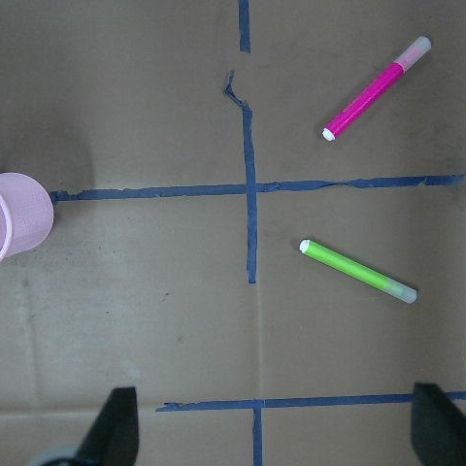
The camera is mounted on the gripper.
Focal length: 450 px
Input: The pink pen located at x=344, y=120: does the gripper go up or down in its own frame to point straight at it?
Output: up
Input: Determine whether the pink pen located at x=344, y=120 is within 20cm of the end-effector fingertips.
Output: no
